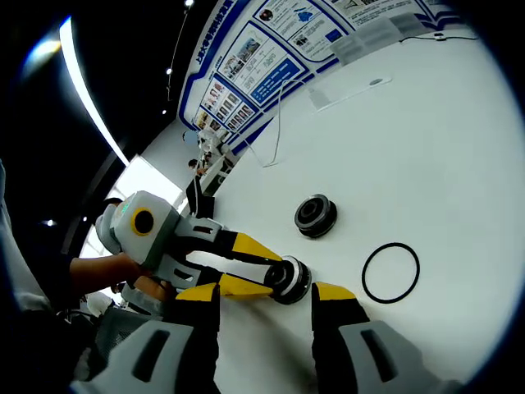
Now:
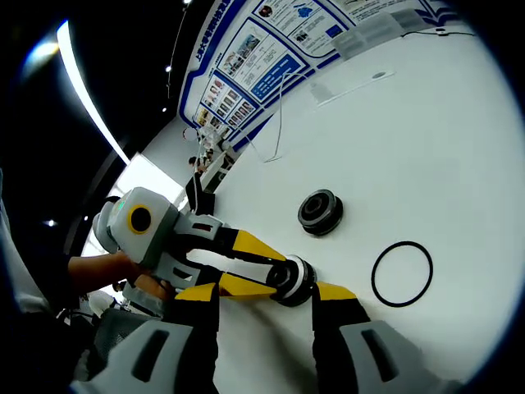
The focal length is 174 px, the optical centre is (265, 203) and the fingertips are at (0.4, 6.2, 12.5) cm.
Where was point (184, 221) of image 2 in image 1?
[185, 224]
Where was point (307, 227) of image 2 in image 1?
[303, 230]
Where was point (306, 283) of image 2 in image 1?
[301, 282]
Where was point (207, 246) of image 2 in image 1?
[207, 248]
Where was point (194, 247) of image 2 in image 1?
[195, 249]
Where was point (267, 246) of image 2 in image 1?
[264, 247]
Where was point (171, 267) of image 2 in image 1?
[172, 268]
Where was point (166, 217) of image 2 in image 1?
[167, 220]
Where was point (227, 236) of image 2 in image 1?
[226, 238]
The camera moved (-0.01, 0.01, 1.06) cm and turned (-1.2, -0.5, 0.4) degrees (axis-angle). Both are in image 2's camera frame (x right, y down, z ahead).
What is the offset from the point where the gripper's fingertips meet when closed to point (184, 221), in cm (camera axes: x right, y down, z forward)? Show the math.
Match in image 1: (185, 224)
Lens distortion: small
Without the rotation = (185, 224) rotated by (1.2, 0.5, -0.4) degrees = (187, 221)
Shift in x = 187 - 184 = 3 px, too small to triangulate
Estimated depth ≈ 16.6 cm
Right of the camera ≈ -8.4 cm
Down from the camera ≈ 1.8 cm
Offset = (right, down, depth) - fingertips = (-8.4, 1.8, 16.6) - (0.4, 6.2, 12.5) = (-8.8, -4.4, 4.1) cm
Between the fingers? no
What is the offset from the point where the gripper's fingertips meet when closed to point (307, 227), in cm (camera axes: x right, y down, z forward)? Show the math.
Match in image 1: (303, 230)
Lens distortion: small
Without the rotation = (303, 230) rotated by (1.2, 0.5, -0.4) degrees = (305, 226)
Shift in x = 305 - 307 = -2 px, too small to triangulate
Estimated depth ≈ 15.5 cm
Right of the camera = (x - centre x) * depth / focal length = (307 - 265) * 15.5 / 174 = 3.7 cm
Down from the camera = (y - centre y) * depth / focal length = (227 - 203) * 15.5 / 174 = 2.1 cm
Offset = (right, down, depth) - fingertips = (3.7, 2.1, 15.5) - (0.4, 6.2, 12.5) = (3.3, -4.1, 3.0) cm
Between the fingers? no
